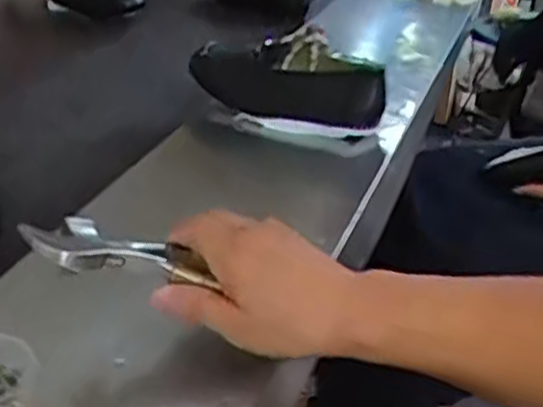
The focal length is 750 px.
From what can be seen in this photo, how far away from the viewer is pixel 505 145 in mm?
984

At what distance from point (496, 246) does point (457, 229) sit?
5.3 cm

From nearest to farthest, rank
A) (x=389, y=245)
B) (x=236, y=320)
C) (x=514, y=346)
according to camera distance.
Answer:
(x=514, y=346)
(x=236, y=320)
(x=389, y=245)

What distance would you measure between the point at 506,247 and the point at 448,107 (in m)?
1.598

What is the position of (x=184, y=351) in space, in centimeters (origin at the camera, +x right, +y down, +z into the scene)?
(-5.7, 9.8, 49.6)

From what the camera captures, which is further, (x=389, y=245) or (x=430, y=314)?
(x=389, y=245)

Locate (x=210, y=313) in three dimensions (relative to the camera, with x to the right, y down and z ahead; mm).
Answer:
(-37, 66, 456)

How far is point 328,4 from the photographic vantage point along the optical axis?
4.643ft

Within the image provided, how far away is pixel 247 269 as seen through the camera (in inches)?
17.80

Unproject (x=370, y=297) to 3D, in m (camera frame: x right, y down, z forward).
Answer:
(0.057, 0.054, 0.438)

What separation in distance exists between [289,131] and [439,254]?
278 mm

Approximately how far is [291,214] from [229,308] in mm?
389

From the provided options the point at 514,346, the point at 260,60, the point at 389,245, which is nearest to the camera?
the point at 514,346

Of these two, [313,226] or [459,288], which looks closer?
[459,288]

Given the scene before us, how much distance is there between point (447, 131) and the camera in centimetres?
249.6

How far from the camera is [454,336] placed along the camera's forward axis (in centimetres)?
40.9

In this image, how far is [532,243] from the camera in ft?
3.040

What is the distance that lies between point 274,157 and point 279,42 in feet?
0.400

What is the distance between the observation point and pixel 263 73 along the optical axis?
78.5 centimetres

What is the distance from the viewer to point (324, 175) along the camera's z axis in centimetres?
79.1

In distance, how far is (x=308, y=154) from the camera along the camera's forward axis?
0.788 m

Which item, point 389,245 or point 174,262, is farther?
point 389,245

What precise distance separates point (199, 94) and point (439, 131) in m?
1.765
